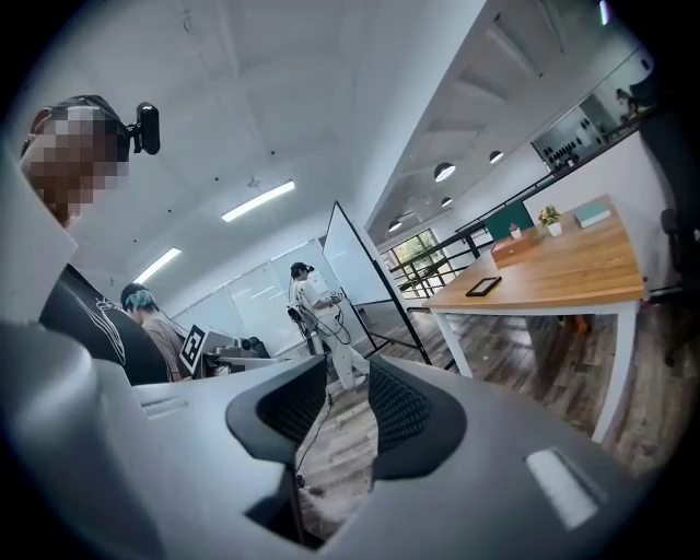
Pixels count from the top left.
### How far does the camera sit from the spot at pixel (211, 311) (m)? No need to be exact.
Depth: 2.9 metres.

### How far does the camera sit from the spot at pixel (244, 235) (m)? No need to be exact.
Depth: 3.2 metres.

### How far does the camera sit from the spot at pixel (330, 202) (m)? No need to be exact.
Depth: 3.7 metres.

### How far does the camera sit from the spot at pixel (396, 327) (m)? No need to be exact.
Depth: 3.1 metres.

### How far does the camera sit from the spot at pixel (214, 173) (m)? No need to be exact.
Depth: 2.0 metres.

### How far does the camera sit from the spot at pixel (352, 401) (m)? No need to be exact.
Depth: 1.5 metres.

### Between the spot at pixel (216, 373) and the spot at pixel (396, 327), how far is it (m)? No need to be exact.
Best guess: 3.2 metres.

